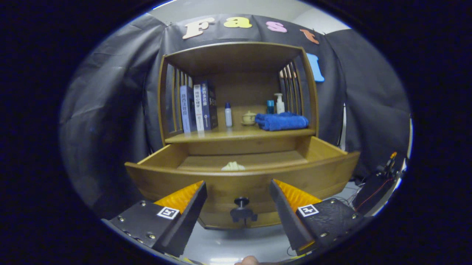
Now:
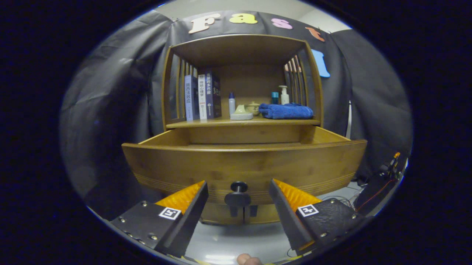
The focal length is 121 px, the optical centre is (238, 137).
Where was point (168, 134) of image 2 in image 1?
[168, 149]
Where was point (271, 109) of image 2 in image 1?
[268, 122]
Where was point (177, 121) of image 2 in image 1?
[174, 134]
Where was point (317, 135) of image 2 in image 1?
[312, 145]
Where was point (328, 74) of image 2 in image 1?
[322, 78]
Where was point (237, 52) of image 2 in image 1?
[232, 60]
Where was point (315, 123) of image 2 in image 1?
[311, 134]
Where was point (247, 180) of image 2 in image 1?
[249, 195]
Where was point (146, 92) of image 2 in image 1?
[141, 102]
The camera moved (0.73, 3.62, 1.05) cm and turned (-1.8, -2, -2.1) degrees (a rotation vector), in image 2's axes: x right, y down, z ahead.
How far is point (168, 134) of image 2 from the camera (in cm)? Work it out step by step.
Match in image 1: (168, 149)
Lens distortion: too large to triangulate
Depth by eye ≈ 35.3 cm
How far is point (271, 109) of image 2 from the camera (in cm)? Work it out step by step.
Match in image 1: (268, 122)
Lens distortion: too large to triangulate
Depth by eye ≈ 39.3 cm
